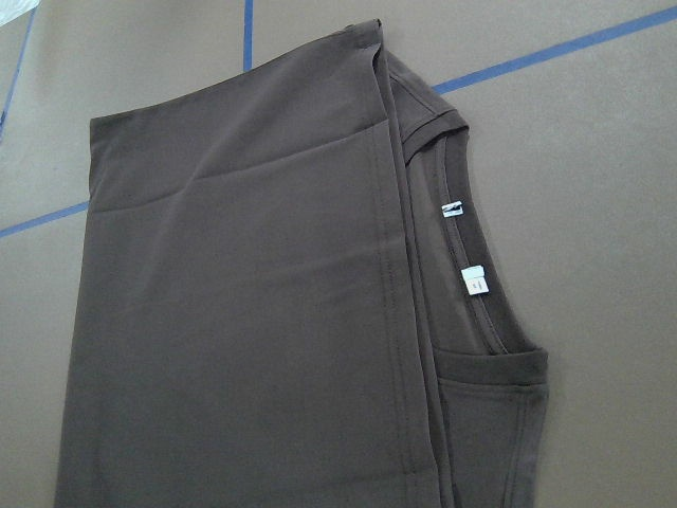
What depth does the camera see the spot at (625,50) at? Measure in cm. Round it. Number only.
33

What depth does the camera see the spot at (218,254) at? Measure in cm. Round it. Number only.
41

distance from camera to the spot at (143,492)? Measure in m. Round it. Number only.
0.36

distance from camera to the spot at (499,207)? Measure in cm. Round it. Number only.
33

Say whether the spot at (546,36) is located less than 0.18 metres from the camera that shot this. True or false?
false

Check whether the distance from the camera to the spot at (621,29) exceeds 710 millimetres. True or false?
false

